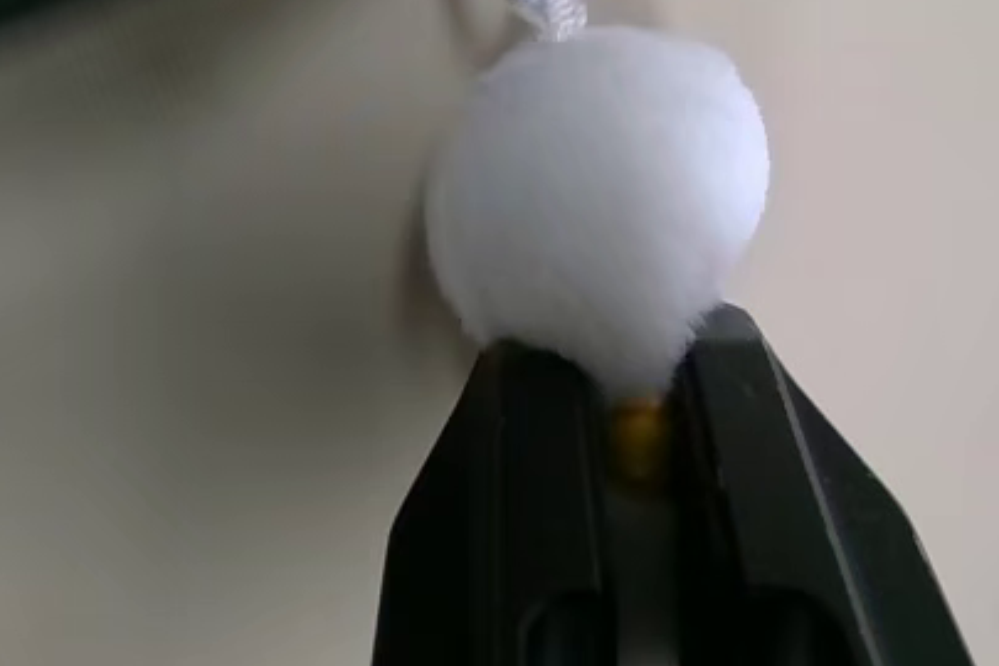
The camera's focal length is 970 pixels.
1. What's the grasp width for the white pompom?
The white pompom is approximately 2.7 centimeters in width.
2. Looking at this photo, what's the depth of the white pompom?
From the lens, the white pompom is about 7.7 centimeters away.
